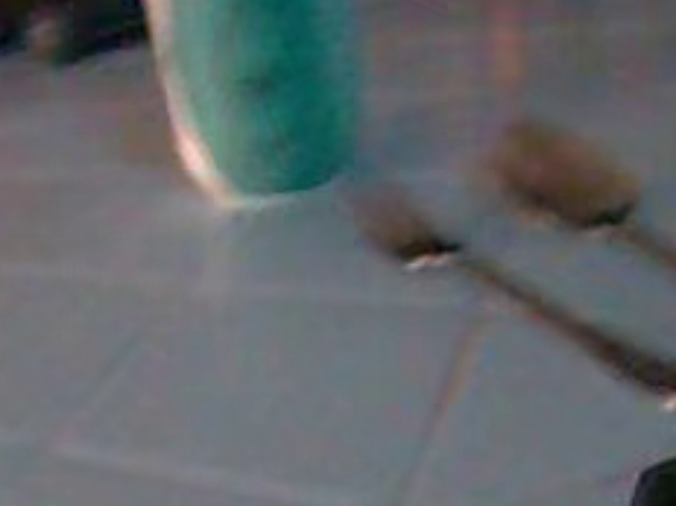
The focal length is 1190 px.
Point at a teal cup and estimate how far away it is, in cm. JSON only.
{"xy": [256, 59], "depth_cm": 42.7}
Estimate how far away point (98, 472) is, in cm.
31.0
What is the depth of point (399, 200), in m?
0.436
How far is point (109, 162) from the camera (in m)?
0.553
